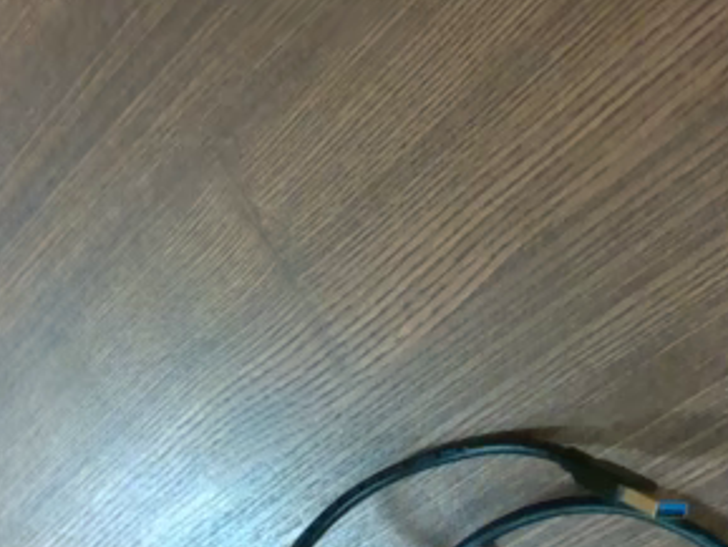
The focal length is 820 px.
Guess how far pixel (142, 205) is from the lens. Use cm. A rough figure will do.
Looks like 32cm.

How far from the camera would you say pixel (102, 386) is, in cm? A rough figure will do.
33cm or so.

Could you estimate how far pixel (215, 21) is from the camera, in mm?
Around 309mm.

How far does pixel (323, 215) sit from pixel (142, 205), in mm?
Somewhere around 81mm.

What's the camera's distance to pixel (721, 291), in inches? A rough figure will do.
Estimated at 9in.

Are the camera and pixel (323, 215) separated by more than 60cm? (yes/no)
No

